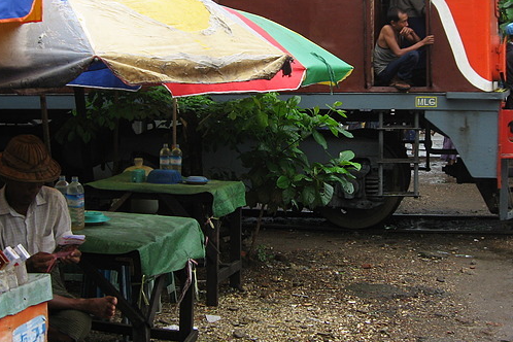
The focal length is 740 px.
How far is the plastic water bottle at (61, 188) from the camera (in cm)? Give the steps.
Endpoints: (61, 175), (65, 198)
Real size ≈ 13.9 cm
Size in the image = √((65 - 61)² + (198 - 175)²) = 23 px
Distance from the camera = focal length × real size / size in the image = 740 × 13.9 / 23 = 447.2 cm
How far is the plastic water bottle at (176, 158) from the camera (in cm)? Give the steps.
Endpoints: (177, 144), (177, 171)
Real size ≈ 21.6 cm
Size in the image = 171 - 144 = 27 px
Distance from the camera = focal length × real size / size in the image = 740 × 21.6 / 27 = 592.0 cm
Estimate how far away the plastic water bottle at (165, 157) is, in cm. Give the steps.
Endpoints: (165, 143), (165, 169)
Real size ≈ 20.1 cm
Size in the image = 169 - 143 = 26 px
Distance from the camera = focal length × real size / size in the image = 740 × 20.1 / 26 = 572.1 cm
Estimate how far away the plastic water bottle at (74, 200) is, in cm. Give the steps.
Endpoints: (74, 176), (76, 230)
Real size ≈ 29.8 cm
Size in the image = √((76 - 74)² + (230 - 176)²) = 54 px
Distance from the camera = focal length × real size / size in the image = 740 × 29.8 / 54 = 408.4 cm
